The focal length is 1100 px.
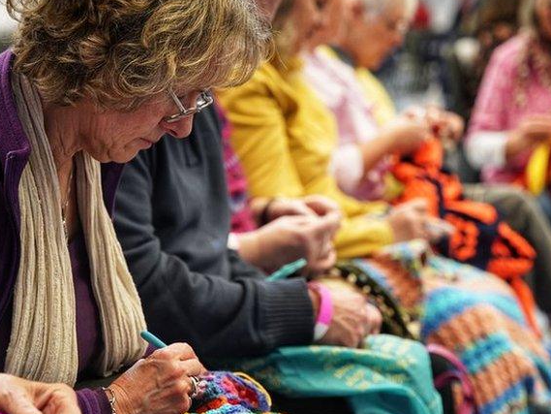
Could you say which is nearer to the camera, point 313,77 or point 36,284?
point 36,284

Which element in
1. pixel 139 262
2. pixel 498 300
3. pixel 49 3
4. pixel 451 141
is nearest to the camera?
pixel 49 3

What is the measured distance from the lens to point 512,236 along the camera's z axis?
122 inches

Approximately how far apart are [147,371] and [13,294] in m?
0.19

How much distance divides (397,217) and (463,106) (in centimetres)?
224

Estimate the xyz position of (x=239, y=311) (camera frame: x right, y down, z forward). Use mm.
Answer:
(-57, 166, 1756)

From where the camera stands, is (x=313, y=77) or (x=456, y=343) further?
(x=313, y=77)

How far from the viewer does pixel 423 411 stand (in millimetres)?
1810

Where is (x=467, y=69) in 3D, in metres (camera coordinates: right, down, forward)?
(0.84, -0.60, 4.80)

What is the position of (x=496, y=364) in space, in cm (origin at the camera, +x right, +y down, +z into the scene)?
(50, 35, 246)

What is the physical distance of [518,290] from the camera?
309 centimetres

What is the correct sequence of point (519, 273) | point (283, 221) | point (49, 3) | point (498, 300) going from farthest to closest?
point (519, 273) > point (498, 300) > point (283, 221) > point (49, 3)

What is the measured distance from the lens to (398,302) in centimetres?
221

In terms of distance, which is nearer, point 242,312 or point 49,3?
point 49,3

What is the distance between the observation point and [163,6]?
1327mm

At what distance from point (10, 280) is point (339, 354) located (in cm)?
66

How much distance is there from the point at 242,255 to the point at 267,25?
2.11ft

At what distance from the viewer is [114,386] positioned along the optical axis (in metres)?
1.33

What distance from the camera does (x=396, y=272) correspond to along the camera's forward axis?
238cm

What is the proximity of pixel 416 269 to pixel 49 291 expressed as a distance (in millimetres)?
1178

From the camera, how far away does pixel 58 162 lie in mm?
1421

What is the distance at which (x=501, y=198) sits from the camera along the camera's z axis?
3.40m

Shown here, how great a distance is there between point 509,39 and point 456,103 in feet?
1.23
